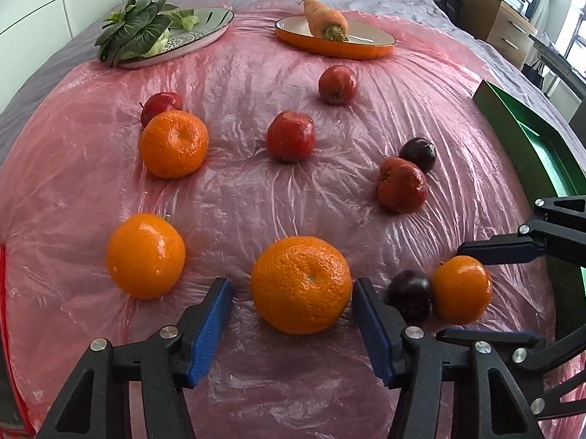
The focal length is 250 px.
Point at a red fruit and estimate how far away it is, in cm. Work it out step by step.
Position in the image: (291, 132)
Endpoints: (267, 131), (315, 143)
Size in the image = sqrt((315 - 267)^2 + (143 - 131)^2) = 49 px
True size: about 3.0 cm
Depth = focal length * true size / size in the image = 250 * 3.0 / 49 = 15.3 cm
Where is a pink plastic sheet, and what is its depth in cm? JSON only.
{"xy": [280, 403], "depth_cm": 8.5}
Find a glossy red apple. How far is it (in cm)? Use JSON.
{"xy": [337, 83], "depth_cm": 17.6}
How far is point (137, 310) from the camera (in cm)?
10.2
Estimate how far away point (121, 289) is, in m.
0.104
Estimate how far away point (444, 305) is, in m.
0.106
